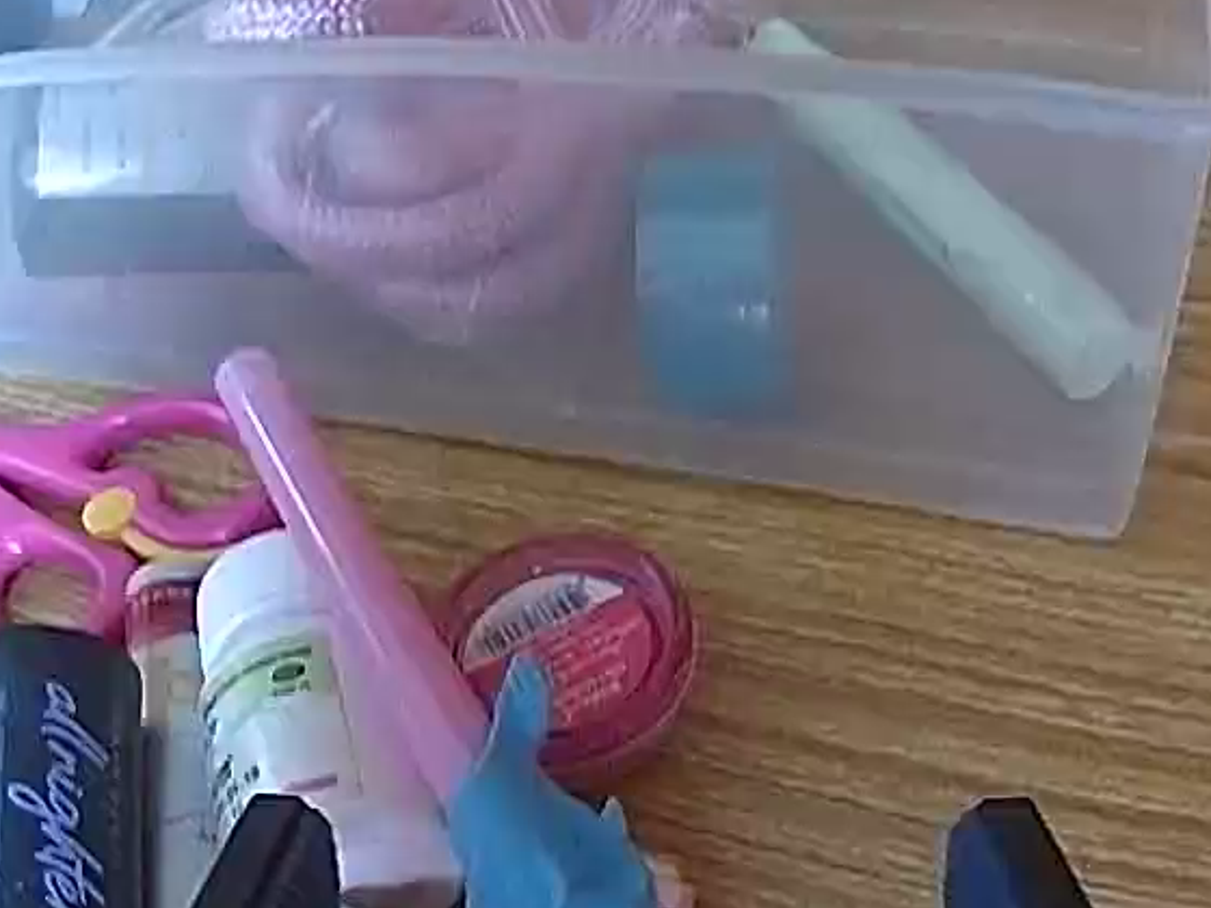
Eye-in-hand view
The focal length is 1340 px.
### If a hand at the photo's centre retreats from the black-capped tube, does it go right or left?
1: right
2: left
1

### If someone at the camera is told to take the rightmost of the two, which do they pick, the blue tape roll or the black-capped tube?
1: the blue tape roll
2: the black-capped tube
1

